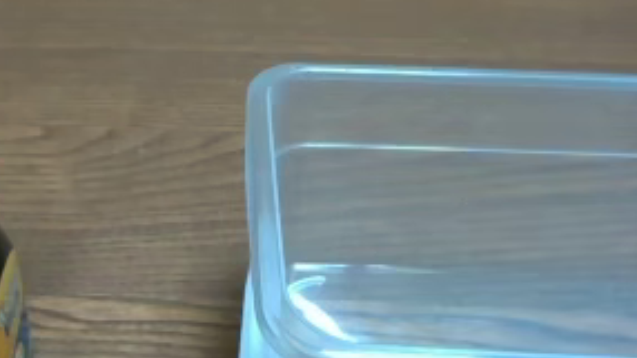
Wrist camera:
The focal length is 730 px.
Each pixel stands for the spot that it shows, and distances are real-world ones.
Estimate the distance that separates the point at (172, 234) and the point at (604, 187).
around 185 mm
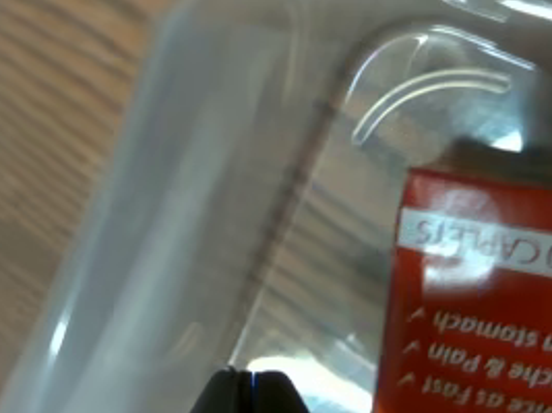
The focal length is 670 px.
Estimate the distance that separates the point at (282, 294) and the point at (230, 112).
around 42 mm
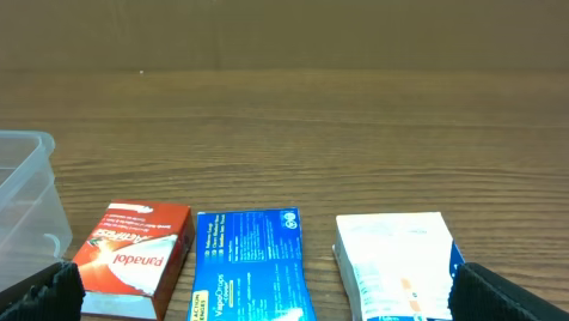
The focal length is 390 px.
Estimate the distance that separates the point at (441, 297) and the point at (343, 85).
around 378 mm
